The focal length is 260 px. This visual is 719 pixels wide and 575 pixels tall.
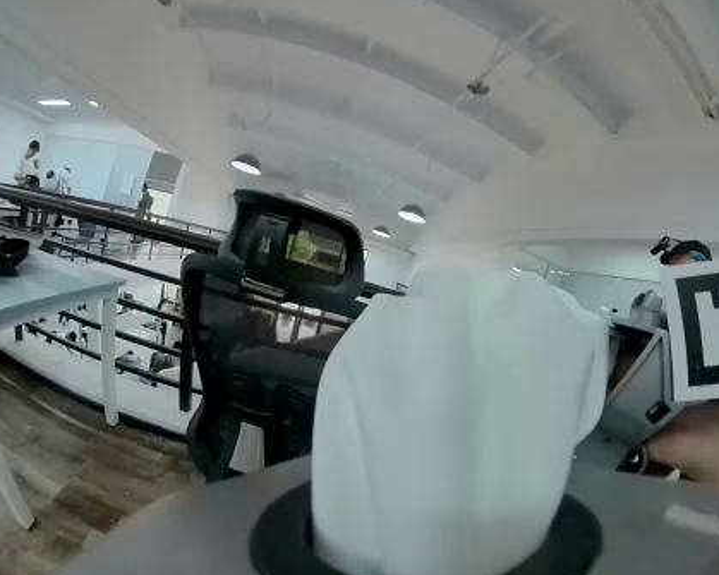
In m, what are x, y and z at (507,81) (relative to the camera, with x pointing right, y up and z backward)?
(1.601, 2.517, -2.328)

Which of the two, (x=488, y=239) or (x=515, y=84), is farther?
(x=488, y=239)

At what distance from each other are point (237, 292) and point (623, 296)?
5014 millimetres

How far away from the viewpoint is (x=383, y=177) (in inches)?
231.56

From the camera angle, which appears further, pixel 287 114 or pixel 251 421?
pixel 287 114

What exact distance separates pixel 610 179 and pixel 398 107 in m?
3.175

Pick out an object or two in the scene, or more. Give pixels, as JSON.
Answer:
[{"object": "white garment", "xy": [447, 421]}]

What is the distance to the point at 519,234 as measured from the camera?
10.683 ft

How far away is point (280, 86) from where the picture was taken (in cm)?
390.7

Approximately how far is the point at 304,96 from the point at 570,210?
4.517 metres

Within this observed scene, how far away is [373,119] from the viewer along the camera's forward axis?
13.640 ft

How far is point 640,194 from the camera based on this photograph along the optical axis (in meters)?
1.514

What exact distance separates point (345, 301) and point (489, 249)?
4.510 m

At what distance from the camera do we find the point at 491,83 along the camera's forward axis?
2.478m

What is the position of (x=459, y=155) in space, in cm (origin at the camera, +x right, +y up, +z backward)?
(171.5, 245.6, -423.9)

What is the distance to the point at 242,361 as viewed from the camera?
65.6 centimetres

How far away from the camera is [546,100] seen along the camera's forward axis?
224.9cm

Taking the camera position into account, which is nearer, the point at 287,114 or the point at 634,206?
the point at 634,206
